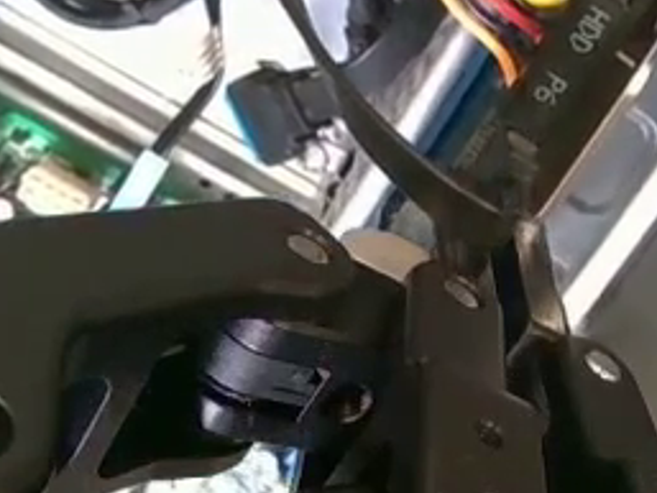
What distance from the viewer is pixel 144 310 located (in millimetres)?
92

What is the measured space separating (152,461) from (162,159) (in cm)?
19.3

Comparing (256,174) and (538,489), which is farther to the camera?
(256,174)

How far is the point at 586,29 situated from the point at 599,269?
4.2cm

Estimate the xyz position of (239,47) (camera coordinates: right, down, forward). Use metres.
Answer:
(-0.026, -0.060, 0.311)

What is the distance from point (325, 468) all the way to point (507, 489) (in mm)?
32

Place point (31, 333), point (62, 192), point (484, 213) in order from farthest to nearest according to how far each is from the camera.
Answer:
point (62, 192)
point (484, 213)
point (31, 333)

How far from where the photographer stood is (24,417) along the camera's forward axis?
74 millimetres

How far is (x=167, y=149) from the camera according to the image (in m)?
0.294

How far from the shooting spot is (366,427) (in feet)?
0.368

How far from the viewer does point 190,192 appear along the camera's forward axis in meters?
0.321

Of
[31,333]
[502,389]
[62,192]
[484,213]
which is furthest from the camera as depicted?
[62,192]

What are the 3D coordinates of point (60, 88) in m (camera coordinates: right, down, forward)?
(-0.080, -0.048, 0.316)

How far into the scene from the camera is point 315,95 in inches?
9.34

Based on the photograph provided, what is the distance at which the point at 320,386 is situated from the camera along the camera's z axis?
11.2 centimetres

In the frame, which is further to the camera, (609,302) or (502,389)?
(609,302)

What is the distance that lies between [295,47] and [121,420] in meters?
0.223

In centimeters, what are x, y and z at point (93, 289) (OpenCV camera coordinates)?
(-2.0, 0.4, 9.0)

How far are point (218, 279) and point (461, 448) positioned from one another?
1.16 inches

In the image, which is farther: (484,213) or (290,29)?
(290,29)

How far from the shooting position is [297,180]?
0.323 meters

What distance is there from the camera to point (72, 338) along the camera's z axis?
0.085m
